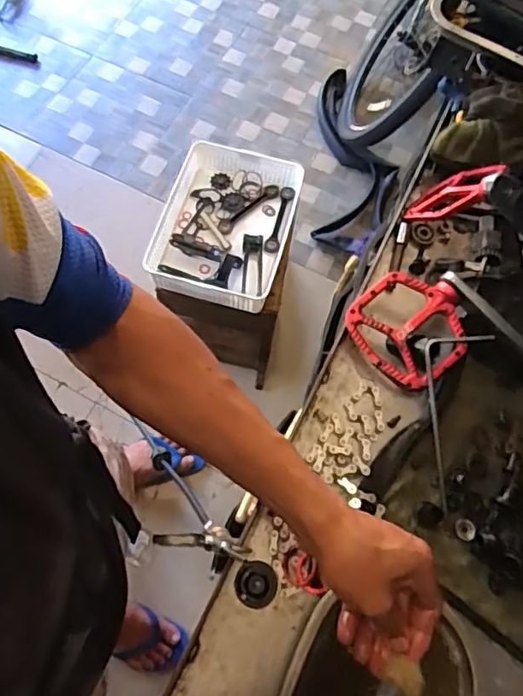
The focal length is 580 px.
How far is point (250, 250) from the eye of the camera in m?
1.170

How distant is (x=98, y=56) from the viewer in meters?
1.856

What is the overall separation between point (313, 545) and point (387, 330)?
9.78 inches

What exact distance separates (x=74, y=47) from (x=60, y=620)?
1.943m

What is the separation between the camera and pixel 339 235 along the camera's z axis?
1.637 metres

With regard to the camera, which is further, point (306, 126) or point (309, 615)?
point (306, 126)

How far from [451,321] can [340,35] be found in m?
1.751

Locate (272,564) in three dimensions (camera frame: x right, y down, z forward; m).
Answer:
(0.009, 0.196, 0.569)

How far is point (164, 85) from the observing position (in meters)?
1.840

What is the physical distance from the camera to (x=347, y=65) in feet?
6.126

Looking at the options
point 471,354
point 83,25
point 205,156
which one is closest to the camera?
point 471,354

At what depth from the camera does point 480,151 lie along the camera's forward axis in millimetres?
695

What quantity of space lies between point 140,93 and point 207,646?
5.677 feet

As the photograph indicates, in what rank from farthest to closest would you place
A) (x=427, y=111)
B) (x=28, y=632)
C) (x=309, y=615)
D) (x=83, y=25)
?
(x=83, y=25) > (x=427, y=111) > (x=309, y=615) > (x=28, y=632)

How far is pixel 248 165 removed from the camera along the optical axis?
3.925 ft

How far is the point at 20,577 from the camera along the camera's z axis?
37.5 centimetres

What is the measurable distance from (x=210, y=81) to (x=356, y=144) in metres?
0.566

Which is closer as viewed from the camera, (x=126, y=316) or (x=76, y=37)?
(x=126, y=316)

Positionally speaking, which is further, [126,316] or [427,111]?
[427,111]

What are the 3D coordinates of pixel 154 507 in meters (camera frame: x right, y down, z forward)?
(-0.258, 0.371, 1.433)

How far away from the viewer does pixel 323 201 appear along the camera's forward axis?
68.93 inches

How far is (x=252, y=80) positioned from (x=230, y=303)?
113.1cm

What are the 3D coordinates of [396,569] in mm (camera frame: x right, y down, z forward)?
(98, 159, 454)
